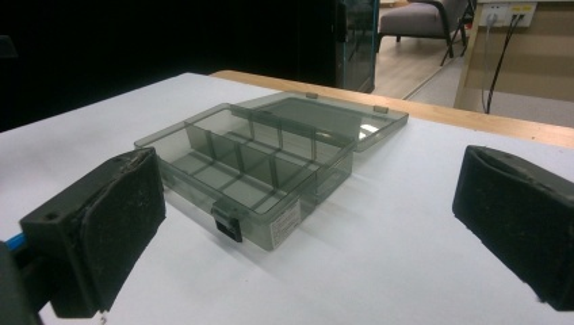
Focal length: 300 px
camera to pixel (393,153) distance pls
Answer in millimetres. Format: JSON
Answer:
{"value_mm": 327}
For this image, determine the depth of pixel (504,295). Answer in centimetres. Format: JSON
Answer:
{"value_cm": 17.6}
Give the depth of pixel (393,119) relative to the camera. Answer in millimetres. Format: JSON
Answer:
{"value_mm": 388}
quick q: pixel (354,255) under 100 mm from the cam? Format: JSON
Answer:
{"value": false}
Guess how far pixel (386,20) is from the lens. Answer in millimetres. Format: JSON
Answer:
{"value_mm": 3017}
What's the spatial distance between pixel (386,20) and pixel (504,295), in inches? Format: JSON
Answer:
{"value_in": 132.0}
